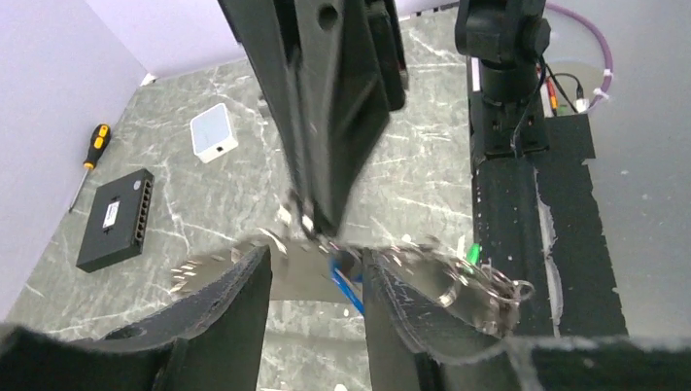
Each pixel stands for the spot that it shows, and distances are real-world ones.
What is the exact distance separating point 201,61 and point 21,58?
0.328 metres

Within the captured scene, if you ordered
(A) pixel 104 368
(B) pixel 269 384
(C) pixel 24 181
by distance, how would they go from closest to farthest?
1. (A) pixel 104 368
2. (B) pixel 269 384
3. (C) pixel 24 181

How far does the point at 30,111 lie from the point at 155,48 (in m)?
0.294

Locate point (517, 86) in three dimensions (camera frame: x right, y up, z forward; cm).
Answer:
(19.6, 12.5, 48.7)

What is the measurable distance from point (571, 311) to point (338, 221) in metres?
0.305

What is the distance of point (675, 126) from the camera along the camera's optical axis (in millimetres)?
442

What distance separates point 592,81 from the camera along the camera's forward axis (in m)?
0.512

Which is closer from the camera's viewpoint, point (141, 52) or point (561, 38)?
point (561, 38)

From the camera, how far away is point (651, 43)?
515 mm

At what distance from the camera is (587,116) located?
1.586ft

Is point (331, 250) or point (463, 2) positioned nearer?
point (331, 250)

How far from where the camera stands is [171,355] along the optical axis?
5.9cm

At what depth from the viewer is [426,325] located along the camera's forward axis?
81 mm

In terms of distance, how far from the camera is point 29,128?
69.6 cm

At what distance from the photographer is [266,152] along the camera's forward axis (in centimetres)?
64.2

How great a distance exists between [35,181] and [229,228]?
1.301ft

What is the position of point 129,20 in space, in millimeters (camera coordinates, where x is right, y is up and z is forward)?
(-443, 358, 851)
